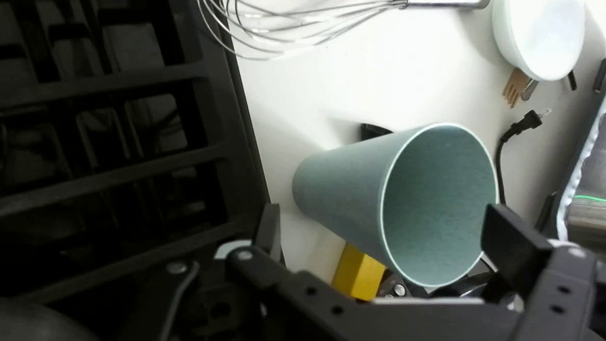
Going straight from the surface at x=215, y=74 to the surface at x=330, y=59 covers 112 millimeters.
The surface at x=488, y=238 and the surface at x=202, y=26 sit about 193 millimeters from each other.
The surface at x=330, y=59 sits 308 millimeters from the camera.
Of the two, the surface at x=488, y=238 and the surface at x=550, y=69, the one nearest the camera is the surface at x=488, y=238.
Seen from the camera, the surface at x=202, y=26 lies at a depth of 227 millimeters.
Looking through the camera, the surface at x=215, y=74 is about 232 millimeters away.
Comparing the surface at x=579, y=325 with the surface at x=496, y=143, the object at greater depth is the surface at x=496, y=143.
